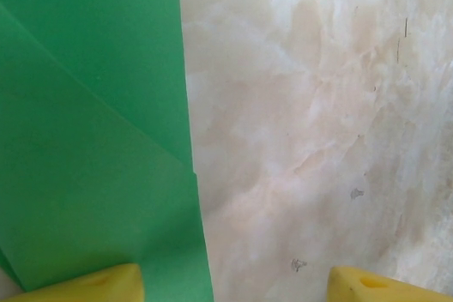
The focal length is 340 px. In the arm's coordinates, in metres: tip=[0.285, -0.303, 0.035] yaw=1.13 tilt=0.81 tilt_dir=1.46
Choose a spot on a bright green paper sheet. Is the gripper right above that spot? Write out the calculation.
Bright green paper sheet: pixel (80, 184)
Going straight down, the gripper lands at: (192, 257)
Gap right in the picture ≈ -0.032 m
Gap up in the picture ≈ 0.030 m
Picture right, in the arm's axes = (cos(yaw), sin(yaw)) = (cos(1.13), sin(1.13)) = (0.427, 0.904)
Picture up, in the arm's axes = (-sin(yaw), cos(yaw)) = (-0.904, 0.427)
Move = gap right · picture right + gap up · picture up = -0.032 · (0.427, 0.904) + 0.030 · (-0.904, 0.427) = (-0.041, -0.016) m
Target = tip + move = (0.285, -0.303) + (-0.041, -0.016) = (0.244, -0.319) m
Distance to move = √((-0.041)² + (-0.016)²) = 0.044 m
Lined up (within 0.02 m)? 0.044 ≥ 0.02, so no
